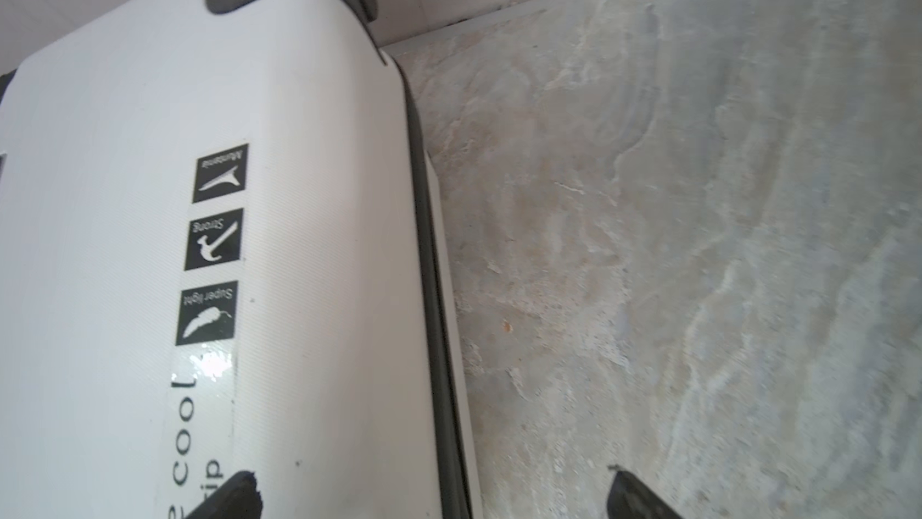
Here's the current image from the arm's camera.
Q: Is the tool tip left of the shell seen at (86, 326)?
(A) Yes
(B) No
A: (B)
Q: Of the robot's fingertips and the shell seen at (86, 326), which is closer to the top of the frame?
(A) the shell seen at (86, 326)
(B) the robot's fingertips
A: (A)
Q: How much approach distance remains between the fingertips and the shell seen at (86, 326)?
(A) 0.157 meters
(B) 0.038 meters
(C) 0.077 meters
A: (C)
